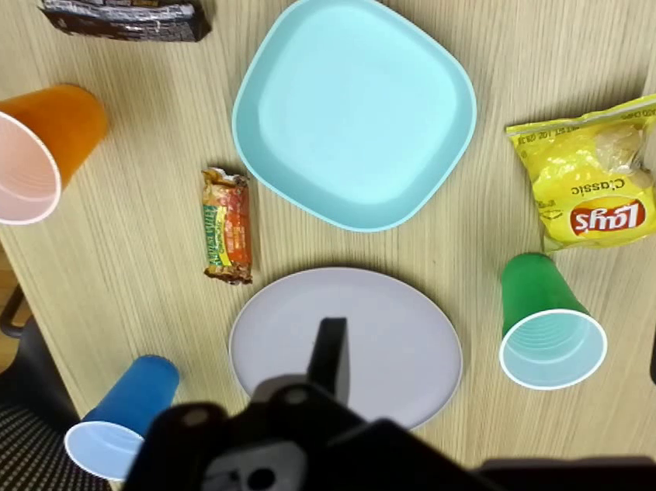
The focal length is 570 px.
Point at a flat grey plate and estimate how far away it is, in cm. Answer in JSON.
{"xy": [390, 334], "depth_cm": 63.5}
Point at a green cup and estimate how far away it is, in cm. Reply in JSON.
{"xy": [533, 288], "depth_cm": 52.4}
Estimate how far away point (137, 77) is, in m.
0.491
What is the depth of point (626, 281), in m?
0.588
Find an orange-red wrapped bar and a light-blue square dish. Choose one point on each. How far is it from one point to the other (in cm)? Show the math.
Orange-red wrapped bar: pixel (228, 227), depth ~ 54.0 cm
Light-blue square dish: pixel (359, 116), depth ~ 50.2 cm
Gap in the image plane ~ 15.7 cm
Depth gap = 54.0 - 50.2 = 3.8 cm
Distance = sqrt(gap in the image plane**2 + depth gap**2) = sqrt(15.7**2 + 3.8**2) = 16.2 cm
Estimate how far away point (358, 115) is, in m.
0.502
